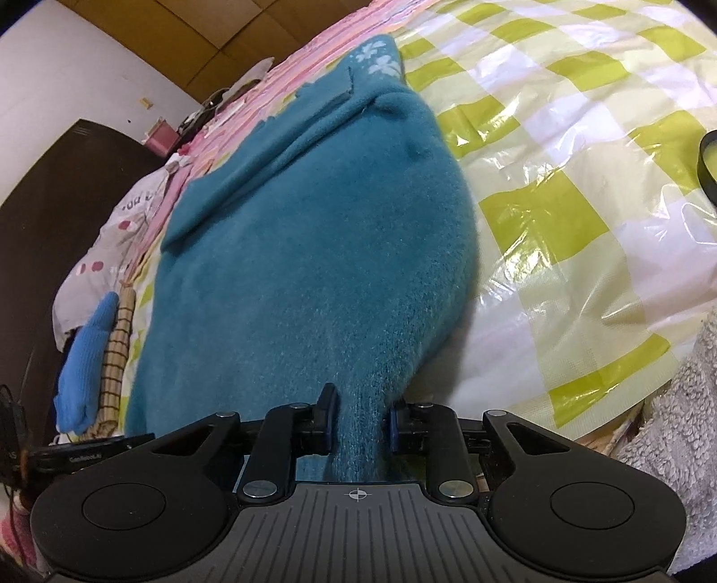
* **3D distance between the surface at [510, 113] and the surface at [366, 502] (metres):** 0.240
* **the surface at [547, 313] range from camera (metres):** 0.125
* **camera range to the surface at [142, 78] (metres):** 1.493
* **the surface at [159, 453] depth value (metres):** 0.062
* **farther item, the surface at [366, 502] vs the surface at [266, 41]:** surface at [266, 41]
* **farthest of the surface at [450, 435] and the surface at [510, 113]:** surface at [510, 113]
